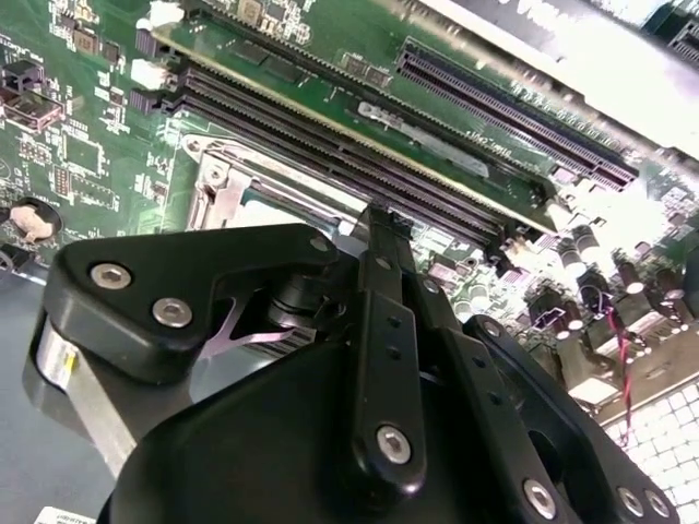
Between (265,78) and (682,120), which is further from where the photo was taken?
(265,78)

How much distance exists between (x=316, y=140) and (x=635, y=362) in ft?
0.548

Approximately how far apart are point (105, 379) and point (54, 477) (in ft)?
0.524

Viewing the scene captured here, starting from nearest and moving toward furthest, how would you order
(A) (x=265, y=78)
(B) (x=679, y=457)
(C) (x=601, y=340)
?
1. (A) (x=265, y=78)
2. (B) (x=679, y=457)
3. (C) (x=601, y=340)

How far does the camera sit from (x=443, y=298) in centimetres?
12.6

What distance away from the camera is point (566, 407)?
97 millimetres

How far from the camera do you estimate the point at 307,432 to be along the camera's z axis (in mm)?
66

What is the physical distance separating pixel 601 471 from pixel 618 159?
10.7 cm

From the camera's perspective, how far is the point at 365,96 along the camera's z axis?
143mm

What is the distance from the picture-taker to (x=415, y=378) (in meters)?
0.078

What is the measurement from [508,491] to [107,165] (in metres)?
0.193

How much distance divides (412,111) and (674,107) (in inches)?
3.47

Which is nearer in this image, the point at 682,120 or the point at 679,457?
the point at 682,120

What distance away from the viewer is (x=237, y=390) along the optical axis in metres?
0.068

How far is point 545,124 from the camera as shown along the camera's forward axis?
0.138 metres

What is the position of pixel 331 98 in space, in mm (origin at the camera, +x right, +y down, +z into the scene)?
(-5, -50, 133)

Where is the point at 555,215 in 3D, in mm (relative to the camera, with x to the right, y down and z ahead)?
(70, -15, 146)

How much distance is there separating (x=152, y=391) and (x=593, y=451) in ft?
0.274

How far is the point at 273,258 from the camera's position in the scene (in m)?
0.098

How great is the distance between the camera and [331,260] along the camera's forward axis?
0.358 feet

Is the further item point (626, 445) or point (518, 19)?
point (626, 445)

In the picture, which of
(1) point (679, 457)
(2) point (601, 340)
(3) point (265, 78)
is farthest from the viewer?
(2) point (601, 340)

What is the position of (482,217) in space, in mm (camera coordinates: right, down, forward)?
(52, -16, 169)
